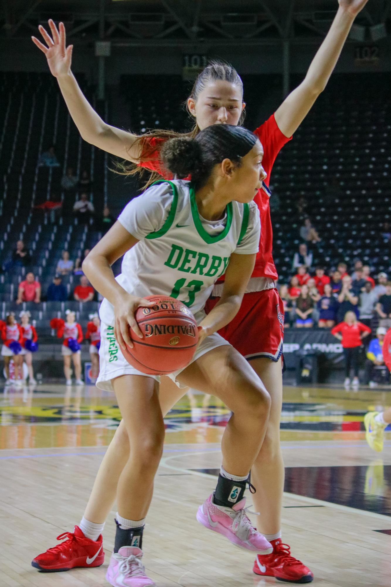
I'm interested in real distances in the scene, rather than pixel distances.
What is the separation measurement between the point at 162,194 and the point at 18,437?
14.8 feet

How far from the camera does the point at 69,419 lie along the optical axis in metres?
8.05

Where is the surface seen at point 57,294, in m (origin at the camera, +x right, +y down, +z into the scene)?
(-2.89, 0.01, 15.55)

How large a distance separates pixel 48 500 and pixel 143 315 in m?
1.97

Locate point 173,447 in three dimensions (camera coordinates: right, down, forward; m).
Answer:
(-0.18, 1.25, 6.04)

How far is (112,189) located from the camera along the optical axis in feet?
68.0

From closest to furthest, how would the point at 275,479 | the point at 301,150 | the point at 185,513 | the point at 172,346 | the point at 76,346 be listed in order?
1. the point at 172,346
2. the point at 275,479
3. the point at 185,513
4. the point at 76,346
5. the point at 301,150

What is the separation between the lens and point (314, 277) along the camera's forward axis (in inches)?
593

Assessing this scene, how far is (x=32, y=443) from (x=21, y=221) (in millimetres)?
13096

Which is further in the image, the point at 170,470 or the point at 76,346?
the point at 76,346

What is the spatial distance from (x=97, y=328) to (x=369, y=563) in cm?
1162

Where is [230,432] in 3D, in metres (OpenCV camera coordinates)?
(0.13, 0.49, 2.63)

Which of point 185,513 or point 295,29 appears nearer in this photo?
point 185,513

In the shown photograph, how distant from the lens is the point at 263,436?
8.64ft

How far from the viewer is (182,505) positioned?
3873 mm

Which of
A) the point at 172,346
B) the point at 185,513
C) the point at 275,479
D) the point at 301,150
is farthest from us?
the point at 301,150

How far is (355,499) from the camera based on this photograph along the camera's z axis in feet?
13.3

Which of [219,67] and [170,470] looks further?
[170,470]

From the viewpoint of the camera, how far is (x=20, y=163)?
20500 millimetres

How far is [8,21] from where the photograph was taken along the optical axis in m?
20.9

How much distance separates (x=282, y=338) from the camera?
301 cm

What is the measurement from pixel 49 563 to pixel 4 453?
300cm

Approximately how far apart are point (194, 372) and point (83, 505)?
1538mm
